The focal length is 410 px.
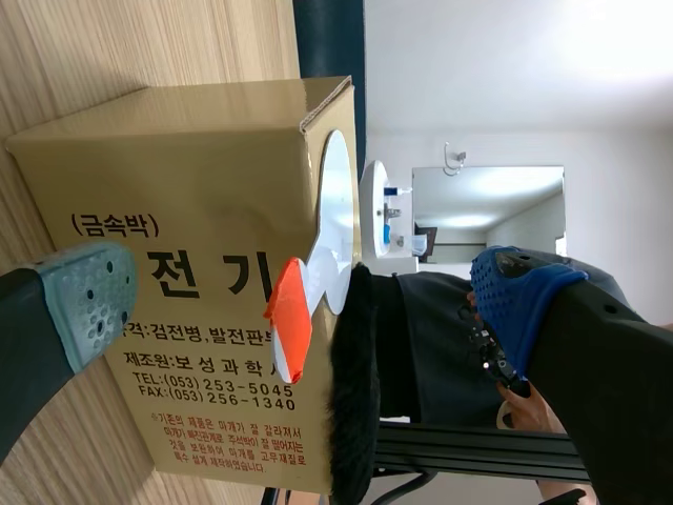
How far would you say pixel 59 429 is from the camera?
159mm

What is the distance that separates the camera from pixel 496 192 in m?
2.83

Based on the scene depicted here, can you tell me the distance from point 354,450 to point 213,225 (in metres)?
0.11

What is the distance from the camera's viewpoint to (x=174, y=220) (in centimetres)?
13.4

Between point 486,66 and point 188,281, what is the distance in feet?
6.99

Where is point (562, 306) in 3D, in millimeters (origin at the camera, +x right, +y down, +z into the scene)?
(45, 12, 83)

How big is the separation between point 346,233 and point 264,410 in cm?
8.5

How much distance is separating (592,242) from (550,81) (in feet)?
3.40

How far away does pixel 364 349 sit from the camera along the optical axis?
16.4cm

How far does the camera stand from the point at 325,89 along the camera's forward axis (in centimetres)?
16.1

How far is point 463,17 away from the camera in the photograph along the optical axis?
5.284 feet

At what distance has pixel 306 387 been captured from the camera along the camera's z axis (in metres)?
0.16

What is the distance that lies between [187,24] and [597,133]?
9.405ft

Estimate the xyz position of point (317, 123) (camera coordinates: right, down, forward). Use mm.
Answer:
(-8, -38, 122)

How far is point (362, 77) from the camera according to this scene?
22.67 inches

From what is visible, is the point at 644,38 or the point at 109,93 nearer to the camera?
the point at 109,93

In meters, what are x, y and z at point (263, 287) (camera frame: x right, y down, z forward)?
(-0.028, 0.013, 0.143)

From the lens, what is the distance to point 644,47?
1703 millimetres

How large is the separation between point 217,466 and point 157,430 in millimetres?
34

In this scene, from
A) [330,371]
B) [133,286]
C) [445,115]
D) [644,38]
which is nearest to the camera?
[133,286]

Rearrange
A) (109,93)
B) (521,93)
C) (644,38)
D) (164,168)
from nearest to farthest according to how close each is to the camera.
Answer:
(164,168) < (109,93) < (644,38) < (521,93)
